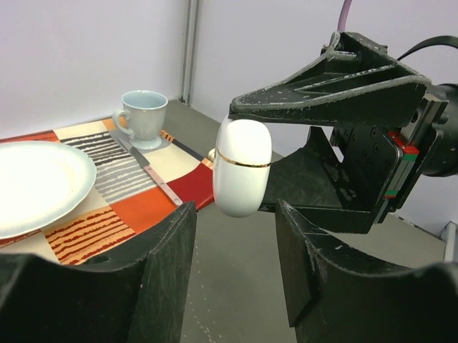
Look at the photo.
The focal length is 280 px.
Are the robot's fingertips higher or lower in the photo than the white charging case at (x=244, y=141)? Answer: Lower.
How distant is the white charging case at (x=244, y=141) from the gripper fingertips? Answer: 1.9 inches.
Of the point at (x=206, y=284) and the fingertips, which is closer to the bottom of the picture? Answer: The point at (x=206, y=284).
